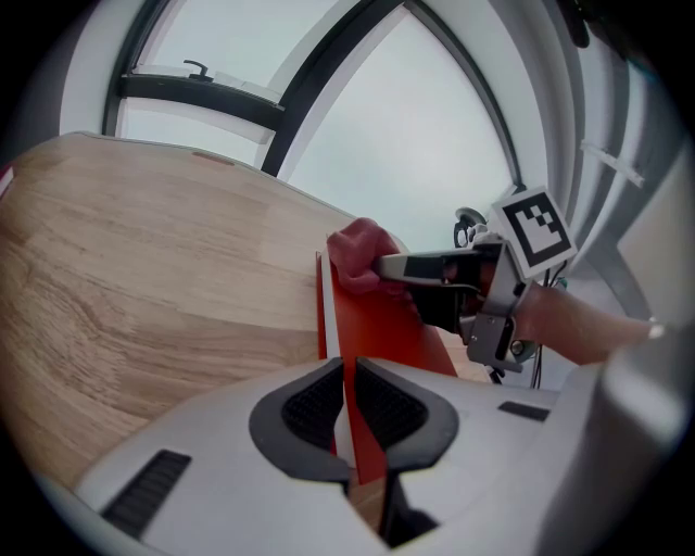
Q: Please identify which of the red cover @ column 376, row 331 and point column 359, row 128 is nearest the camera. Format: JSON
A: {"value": "red cover @ column 376, row 331"}
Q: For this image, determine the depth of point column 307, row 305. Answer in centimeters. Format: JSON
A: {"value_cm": 17.0}
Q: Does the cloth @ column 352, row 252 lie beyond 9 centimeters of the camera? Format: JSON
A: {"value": true}
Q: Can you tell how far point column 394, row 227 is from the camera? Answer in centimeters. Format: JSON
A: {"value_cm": 110.4}
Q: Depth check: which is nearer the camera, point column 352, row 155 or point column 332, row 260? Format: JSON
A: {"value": "point column 332, row 260"}
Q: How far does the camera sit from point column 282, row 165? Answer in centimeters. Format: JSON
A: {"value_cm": 68.6}
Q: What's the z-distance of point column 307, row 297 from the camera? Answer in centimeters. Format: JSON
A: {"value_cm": 17.7}
